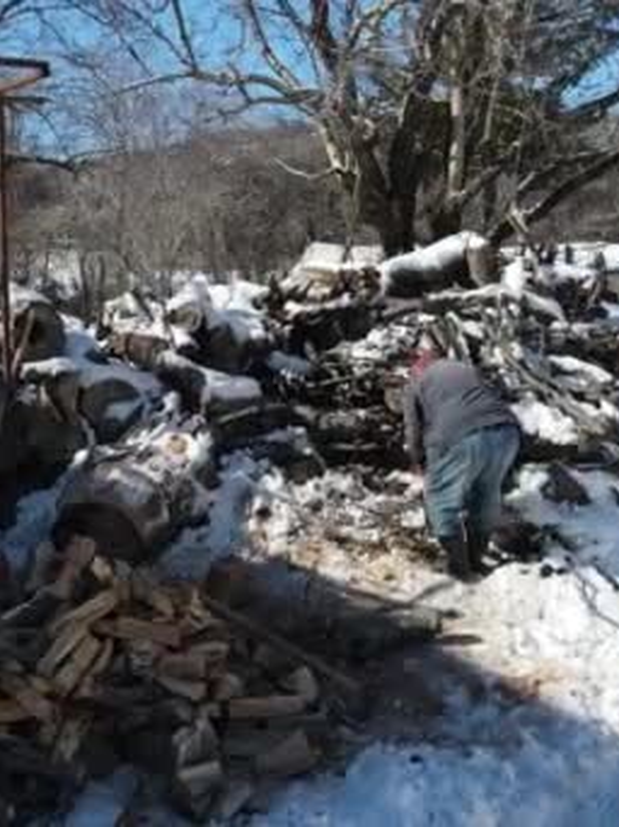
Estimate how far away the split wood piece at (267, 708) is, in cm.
409.8
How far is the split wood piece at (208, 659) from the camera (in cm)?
420.3
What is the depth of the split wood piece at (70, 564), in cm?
464.8
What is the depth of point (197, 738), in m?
3.785
